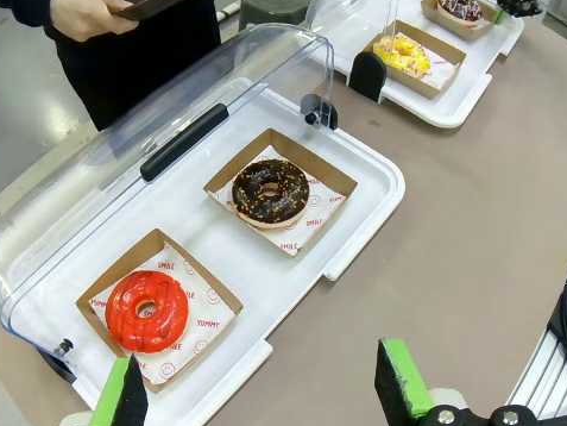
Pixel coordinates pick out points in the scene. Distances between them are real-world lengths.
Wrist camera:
The spot at pixel <93, 4> to the spot at pixel <515, 167>, how far? -> ~23.6 in
The spot at pixel <564, 260> to the spot at pixel <51, 200>, how far? -> ~24.4 in
The spot at pixel <230, 239> to the spot at pixel <126, 320>, how far? -> ~6.0 in
Does the camera see the spot at pixel <126, 320> from a shorter distance than the spot at pixel <230, 239>? Answer yes or no. -> Yes
How far is the spot at pixel <564, 260> from where the picture was taken? -> ~20.1 in
The spot at pixel <231, 290> closer than 30 in to the lens? Answer yes or no. -> Yes
Is the spot at pixel <515, 167> or the spot at pixel <51, 200> the nearer one? -> The spot at pixel <51, 200>
